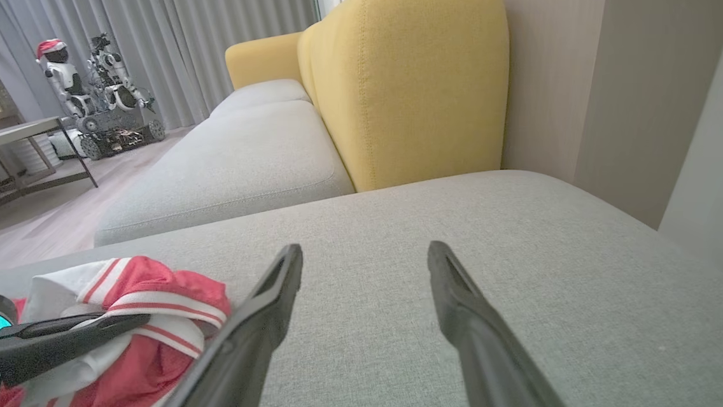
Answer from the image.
Prompt: Pixel x=149, y=356 is how far from the camera?
A) 0.072 meters
B) 0.357 meters
C) 0.122 meters
D) 0.209 meters
Response: D)

Prompt: Depth to the grey seat at pixel x=239, y=157, please.
A) 1.500 meters
B) 0.782 meters
Response: B)

Prompt: Please report the distance between the lens and the garment at pixel x=164, y=292.
A) 0.325 meters
B) 0.478 meters
C) 0.221 meters
D) 0.705 meters
Response: C)

Prompt: is pixel x=67, y=15 closer than 6 meters to the camera
A) No
B) Yes
Response: B)

Prompt: Depth reading at pixel x=403, y=28?
A) 0.774 meters
B) 1.141 meters
C) 0.525 meters
Response: C)

Prompt: Of pixel x=92, y=0 and pixel x=456, y=404, which is a longer way from the camera?
A) pixel x=92, y=0
B) pixel x=456, y=404
Response: A)

Prompt: From where the camera stands, is pixel x=39, y=25 or pixel x=482, y=313 closer?
A) pixel x=482, y=313
B) pixel x=39, y=25
Response: A)

